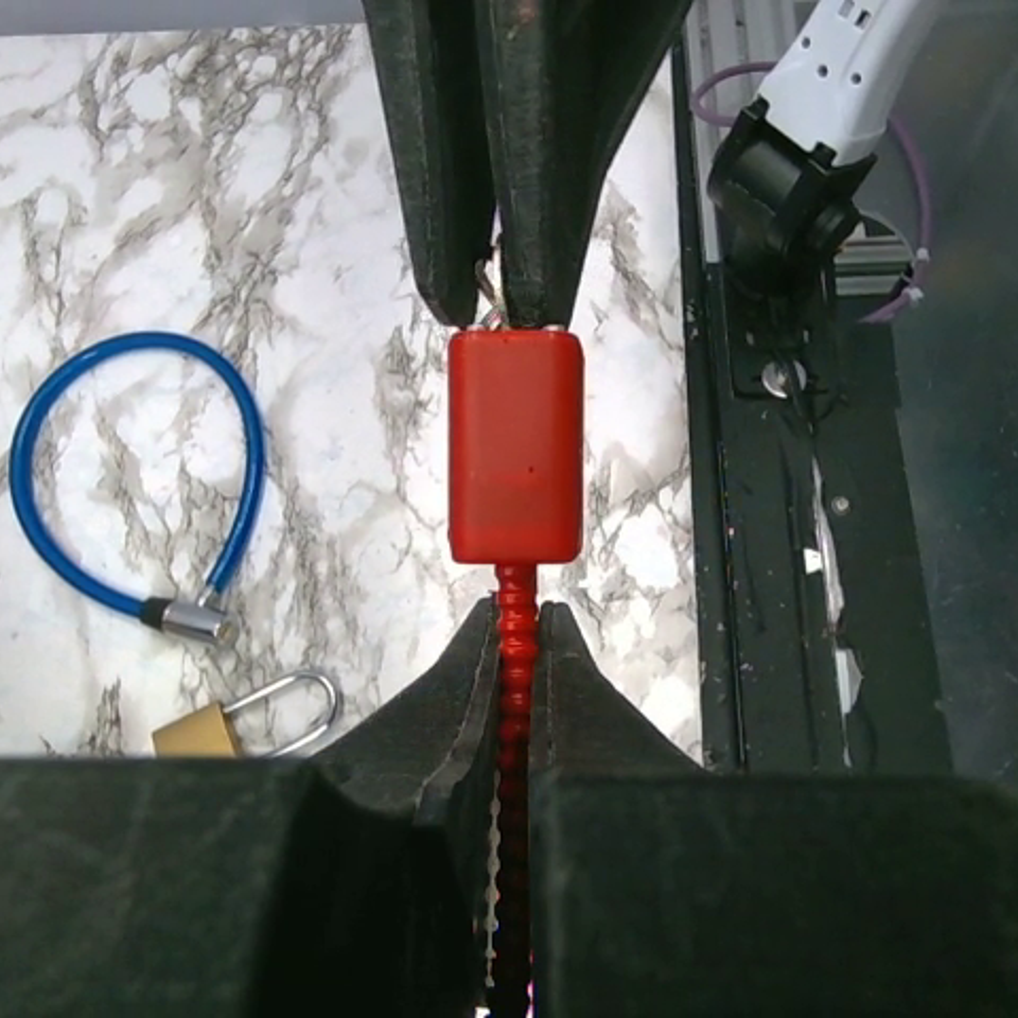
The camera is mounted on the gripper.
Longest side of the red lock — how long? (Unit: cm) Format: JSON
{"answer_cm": 3.0}
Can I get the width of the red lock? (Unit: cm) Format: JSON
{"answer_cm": 1.7}
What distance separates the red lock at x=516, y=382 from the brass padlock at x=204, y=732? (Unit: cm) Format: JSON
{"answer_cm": 48.2}
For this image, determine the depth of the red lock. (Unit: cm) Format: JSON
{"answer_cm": 10.7}
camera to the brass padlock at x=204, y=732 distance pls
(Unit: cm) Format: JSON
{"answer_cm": 51.2}
